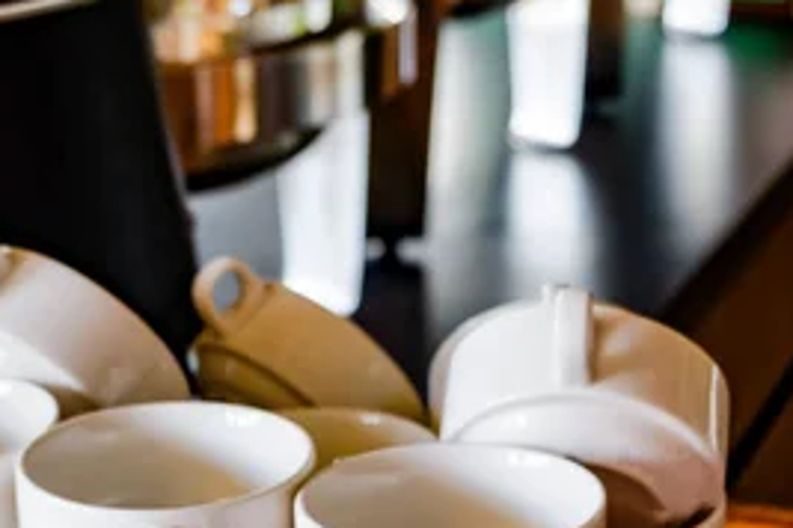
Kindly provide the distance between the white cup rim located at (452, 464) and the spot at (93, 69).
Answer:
~22 centimeters
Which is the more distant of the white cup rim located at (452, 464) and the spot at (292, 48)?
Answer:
the spot at (292, 48)
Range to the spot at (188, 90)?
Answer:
~158 centimeters
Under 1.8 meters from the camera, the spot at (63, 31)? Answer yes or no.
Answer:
yes
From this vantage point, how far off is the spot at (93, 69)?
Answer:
~121 centimeters
